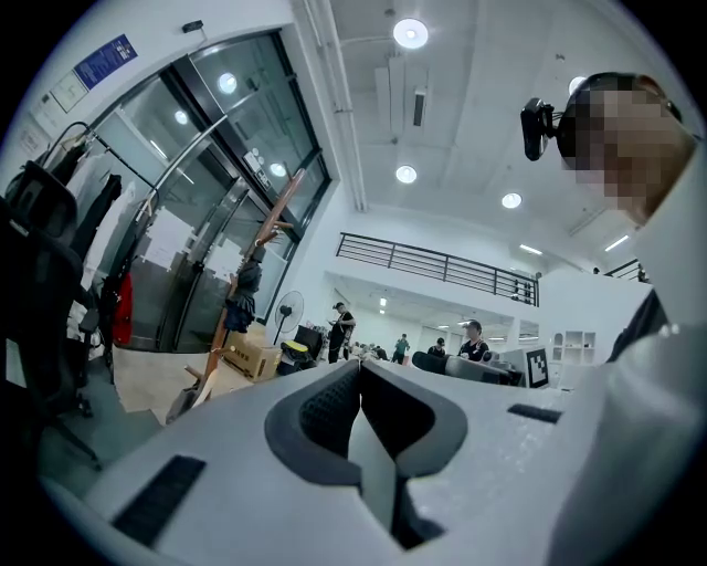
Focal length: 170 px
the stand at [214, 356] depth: 0.40 m
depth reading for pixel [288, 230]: 2.99 m
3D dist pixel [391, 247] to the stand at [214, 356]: 4.29 m
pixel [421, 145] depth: 3.13 m
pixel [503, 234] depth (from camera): 4.05 m
